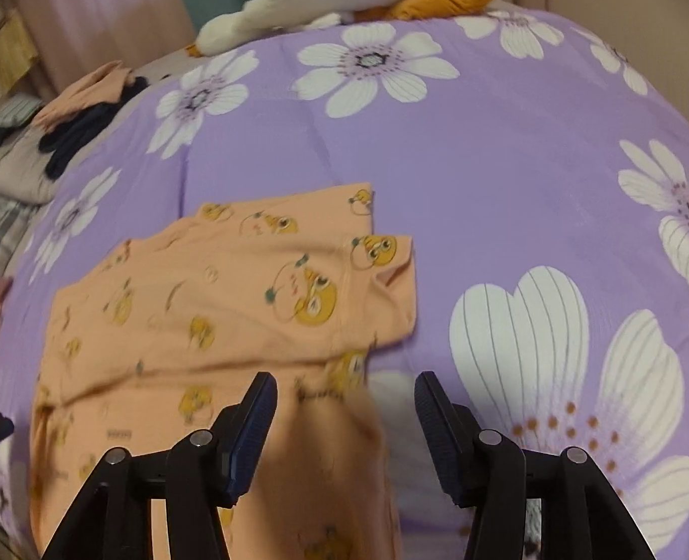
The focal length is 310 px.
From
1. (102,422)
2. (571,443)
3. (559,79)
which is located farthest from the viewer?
(559,79)

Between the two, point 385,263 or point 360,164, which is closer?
point 385,263

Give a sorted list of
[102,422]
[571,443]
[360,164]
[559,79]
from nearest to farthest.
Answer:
[571,443], [102,422], [360,164], [559,79]

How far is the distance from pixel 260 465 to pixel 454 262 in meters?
0.159

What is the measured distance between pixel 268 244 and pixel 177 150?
306mm

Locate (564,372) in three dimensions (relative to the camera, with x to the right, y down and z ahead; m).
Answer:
(0.116, 0.047, 0.128)

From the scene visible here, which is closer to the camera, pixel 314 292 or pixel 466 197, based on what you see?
pixel 314 292

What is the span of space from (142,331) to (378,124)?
0.289 meters

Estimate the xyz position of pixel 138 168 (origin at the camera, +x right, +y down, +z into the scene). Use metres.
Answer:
(-0.336, -0.189, 0.405)

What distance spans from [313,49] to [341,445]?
20.53 inches

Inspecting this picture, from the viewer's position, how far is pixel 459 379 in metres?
0.142

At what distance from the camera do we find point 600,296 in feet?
0.478

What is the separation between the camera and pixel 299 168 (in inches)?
10.79

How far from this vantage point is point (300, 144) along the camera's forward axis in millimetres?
298

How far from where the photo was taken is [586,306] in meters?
0.145

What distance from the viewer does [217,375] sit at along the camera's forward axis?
0.165 m

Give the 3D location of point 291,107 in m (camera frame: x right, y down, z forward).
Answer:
(-0.068, -0.218, 0.346)

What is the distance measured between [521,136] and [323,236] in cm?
22.4

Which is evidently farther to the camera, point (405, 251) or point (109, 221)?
point (109, 221)

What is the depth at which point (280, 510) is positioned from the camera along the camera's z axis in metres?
0.116

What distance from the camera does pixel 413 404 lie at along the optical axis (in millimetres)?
139

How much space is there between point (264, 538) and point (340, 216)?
0.649ft

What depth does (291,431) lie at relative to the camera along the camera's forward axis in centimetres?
14.0
